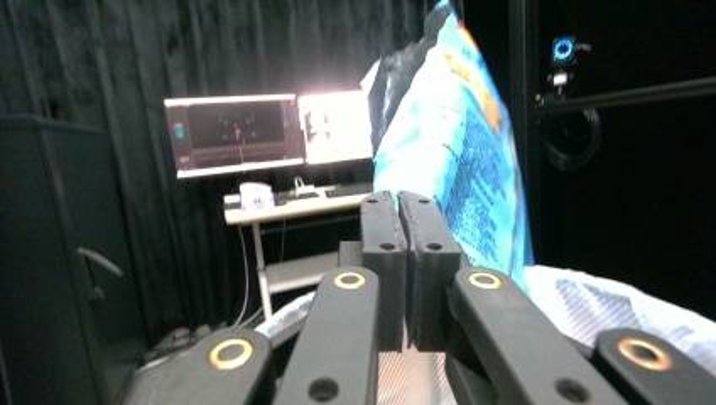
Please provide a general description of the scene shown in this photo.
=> A dark gripper with closed jaws extends into the foreground, and it appears to be close to a shiny blue plastic package. Behind it, a light-coloured desk stands below bright screens, against a backdrop of dark curtains. A whitish, textured material is visible at the lower right.
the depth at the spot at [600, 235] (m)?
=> 1.29 m.
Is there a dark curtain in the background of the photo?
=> Yes, a dark curtain hangs behind the desk and screens.
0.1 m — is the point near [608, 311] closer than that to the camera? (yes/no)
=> No.
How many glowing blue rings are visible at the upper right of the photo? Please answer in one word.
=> One
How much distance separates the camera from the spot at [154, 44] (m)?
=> 1.69 m.
